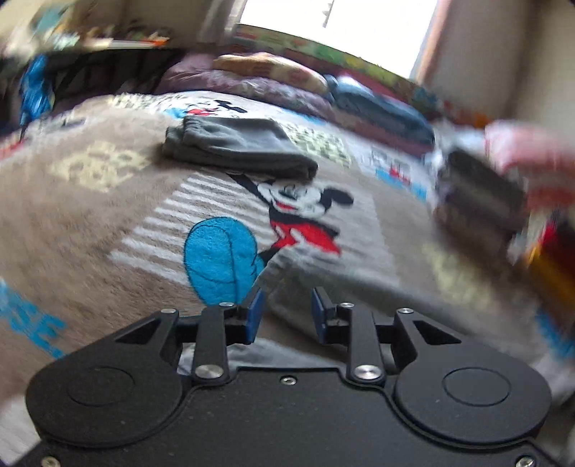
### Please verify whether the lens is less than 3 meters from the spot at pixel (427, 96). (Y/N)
Y.

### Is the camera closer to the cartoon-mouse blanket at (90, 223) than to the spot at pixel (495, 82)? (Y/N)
Y.

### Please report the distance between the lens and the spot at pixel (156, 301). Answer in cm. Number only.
18.2

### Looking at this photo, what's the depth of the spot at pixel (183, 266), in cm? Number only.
22.1

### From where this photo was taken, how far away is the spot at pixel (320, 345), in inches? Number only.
7.7

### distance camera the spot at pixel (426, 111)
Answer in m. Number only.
1.444

